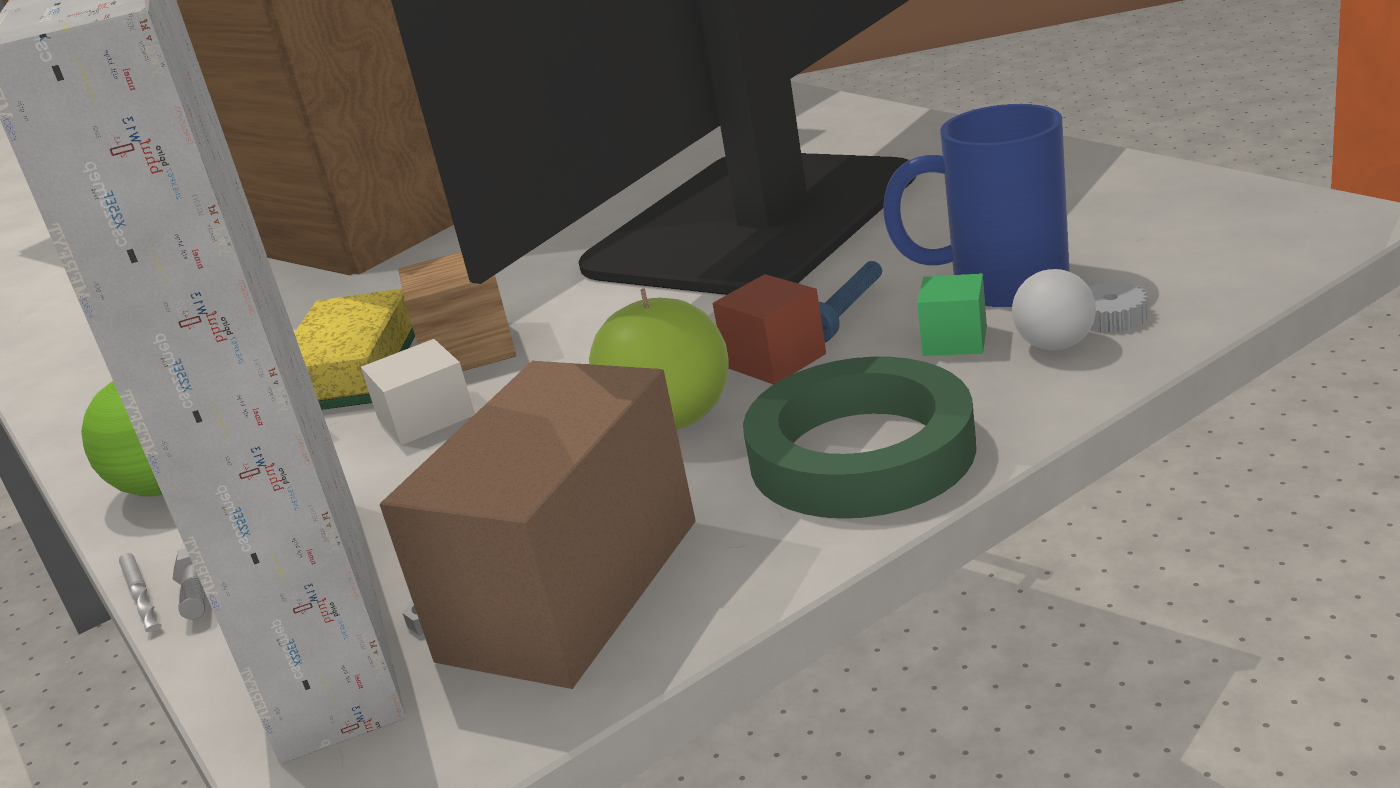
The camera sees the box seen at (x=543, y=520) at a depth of 51.7 centimetres.
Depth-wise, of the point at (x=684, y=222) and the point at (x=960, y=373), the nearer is the point at (x=960, y=373).
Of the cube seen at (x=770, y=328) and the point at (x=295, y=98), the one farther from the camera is the point at (x=295, y=98).
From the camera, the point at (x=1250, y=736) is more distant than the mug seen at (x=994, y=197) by 75.4 centimetres.
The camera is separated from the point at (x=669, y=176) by 107.0 centimetres.
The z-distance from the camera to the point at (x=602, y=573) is 56.0 centimetres.
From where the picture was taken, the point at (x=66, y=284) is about 109.6 centimetres away.
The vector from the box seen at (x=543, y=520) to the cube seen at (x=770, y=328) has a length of 24.4 centimetres.
